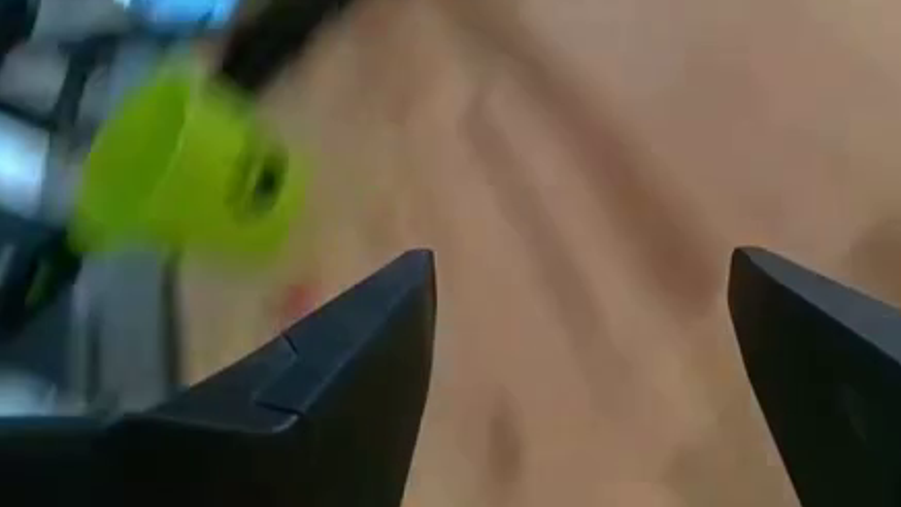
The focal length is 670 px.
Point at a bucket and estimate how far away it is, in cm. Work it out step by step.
Position in the image: (192, 184)
Edge pixels: (89, 155), (295, 166)
Size in the image = √((295 - 89)² + (166 - 155)²) = 206 px
True size ≈ 16.0 cm
Distance = focal length · true size / size in the image = 670 · 16.0 / 206 = 52.0 cm
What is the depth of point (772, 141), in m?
0.35
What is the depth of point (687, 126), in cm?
38.1
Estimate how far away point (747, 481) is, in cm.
29.1
